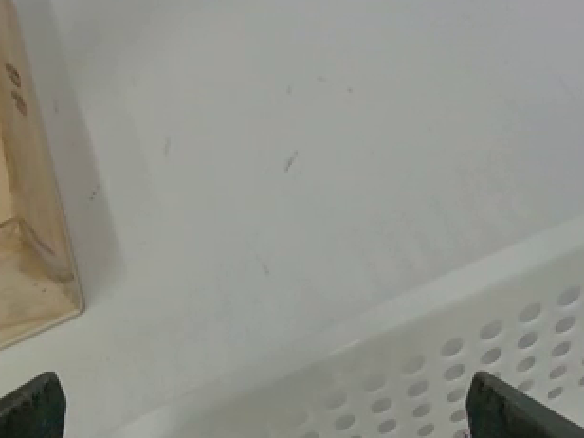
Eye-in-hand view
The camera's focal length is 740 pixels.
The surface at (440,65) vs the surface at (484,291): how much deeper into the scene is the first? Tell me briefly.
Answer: By about 16.6 cm.
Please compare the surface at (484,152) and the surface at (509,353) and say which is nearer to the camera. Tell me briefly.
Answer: That's the surface at (509,353).
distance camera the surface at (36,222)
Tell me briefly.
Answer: Approximately 29.9 cm.
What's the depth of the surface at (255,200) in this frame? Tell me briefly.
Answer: It's about 33.1 cm away.
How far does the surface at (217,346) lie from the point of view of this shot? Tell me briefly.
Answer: 29.2 cm.
